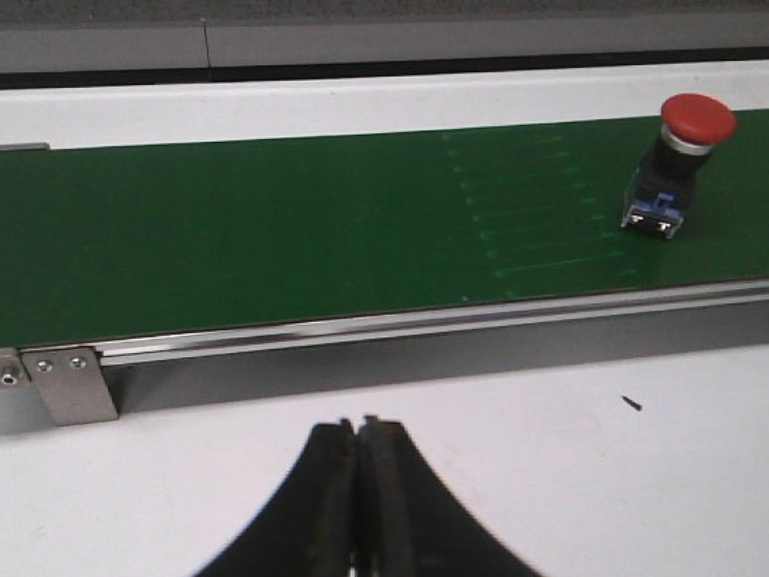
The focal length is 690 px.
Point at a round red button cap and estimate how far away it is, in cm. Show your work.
Position in the image: (700, 119)
Edges: (663, 119), (735, 119)
Apparent size = 735 - 663 = 72 px
Actual size ≈ 3.6 cm
Depth = focal length × actual size / apparent size = 690 × 3.6 / 72 = 34.5 cm
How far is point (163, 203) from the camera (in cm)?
40.5
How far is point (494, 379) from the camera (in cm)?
42.4
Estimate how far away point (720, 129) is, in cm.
36.7
